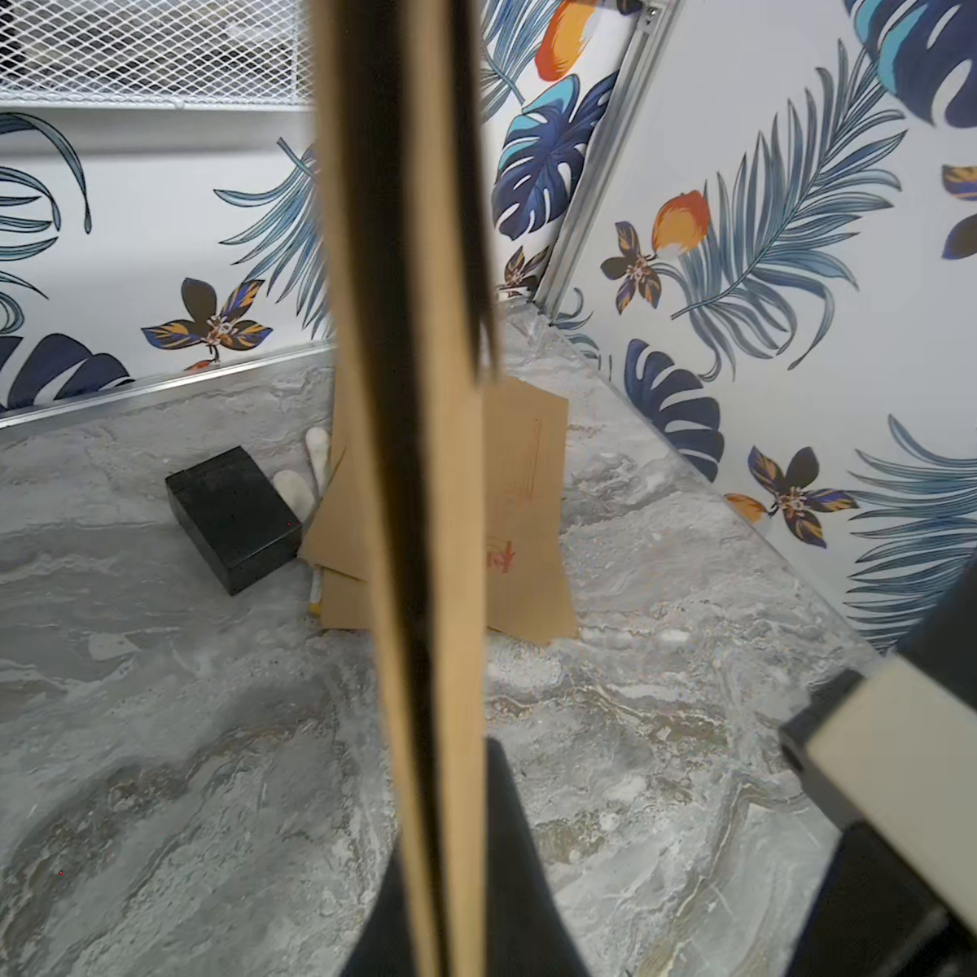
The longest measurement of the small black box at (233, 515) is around 11 centimetres.
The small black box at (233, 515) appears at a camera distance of 45 centimetres.
